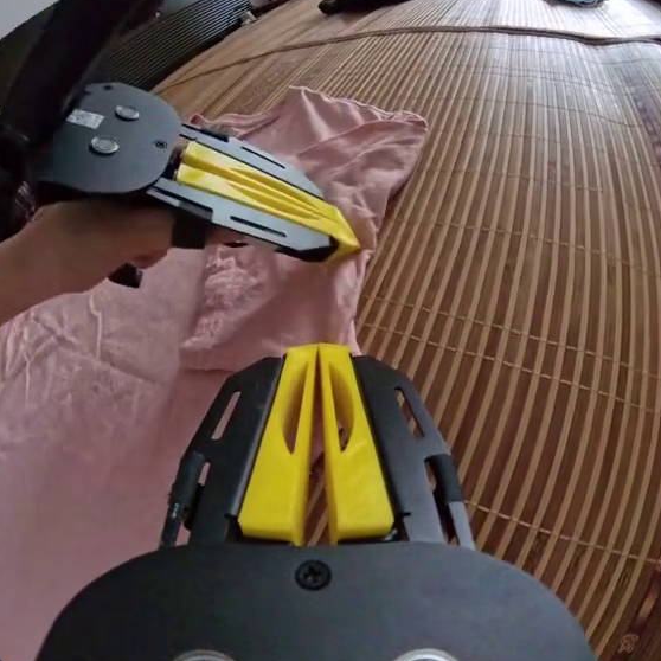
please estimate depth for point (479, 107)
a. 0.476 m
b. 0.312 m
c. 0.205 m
a
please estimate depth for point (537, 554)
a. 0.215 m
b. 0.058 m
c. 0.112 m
a
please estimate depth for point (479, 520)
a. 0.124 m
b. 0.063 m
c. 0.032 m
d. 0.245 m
d
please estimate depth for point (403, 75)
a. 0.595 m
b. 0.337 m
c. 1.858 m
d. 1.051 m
a
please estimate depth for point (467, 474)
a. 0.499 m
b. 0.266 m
b
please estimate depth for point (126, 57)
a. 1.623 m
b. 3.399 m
a
